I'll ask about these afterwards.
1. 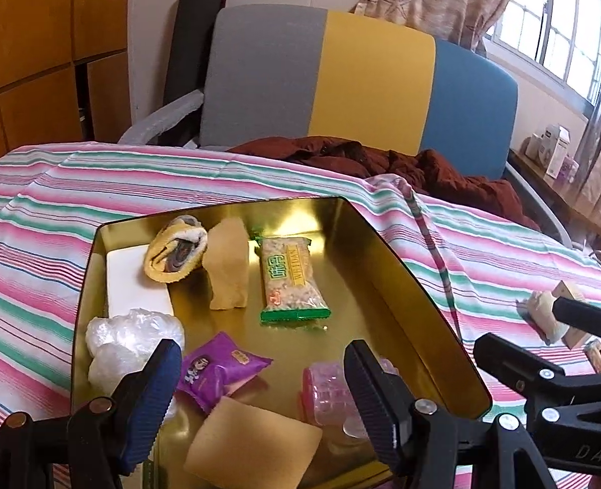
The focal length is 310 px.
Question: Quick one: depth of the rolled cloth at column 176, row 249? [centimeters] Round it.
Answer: About 25 cm.

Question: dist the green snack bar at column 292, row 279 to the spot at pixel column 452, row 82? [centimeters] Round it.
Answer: About 99 cm.

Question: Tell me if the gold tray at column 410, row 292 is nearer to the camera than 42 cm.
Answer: Yes.

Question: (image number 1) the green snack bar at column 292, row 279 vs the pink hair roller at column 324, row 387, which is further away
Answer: The green snack bar.

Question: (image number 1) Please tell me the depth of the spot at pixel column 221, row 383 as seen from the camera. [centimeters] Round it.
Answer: About 18 cm.

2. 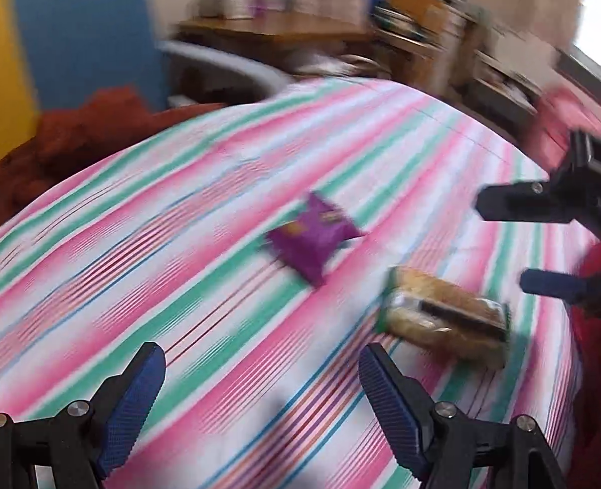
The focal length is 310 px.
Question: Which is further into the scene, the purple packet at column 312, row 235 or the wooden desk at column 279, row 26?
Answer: The wooden desk.

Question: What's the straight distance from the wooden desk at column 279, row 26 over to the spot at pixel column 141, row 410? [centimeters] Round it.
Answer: About 99 cm.

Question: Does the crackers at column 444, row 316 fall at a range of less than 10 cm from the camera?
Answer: No.

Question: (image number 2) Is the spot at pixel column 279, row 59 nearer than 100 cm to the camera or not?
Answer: Yes.

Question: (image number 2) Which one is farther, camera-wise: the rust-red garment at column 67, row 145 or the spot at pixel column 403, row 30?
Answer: The spot at pixel column 403, row 30.

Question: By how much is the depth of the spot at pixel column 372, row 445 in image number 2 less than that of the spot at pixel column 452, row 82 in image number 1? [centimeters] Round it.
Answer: 71 cm.

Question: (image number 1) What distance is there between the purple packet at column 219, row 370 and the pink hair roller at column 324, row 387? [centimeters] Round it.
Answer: About 7 cm.

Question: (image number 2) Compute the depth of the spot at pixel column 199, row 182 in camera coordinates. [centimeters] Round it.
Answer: About 28 cm.

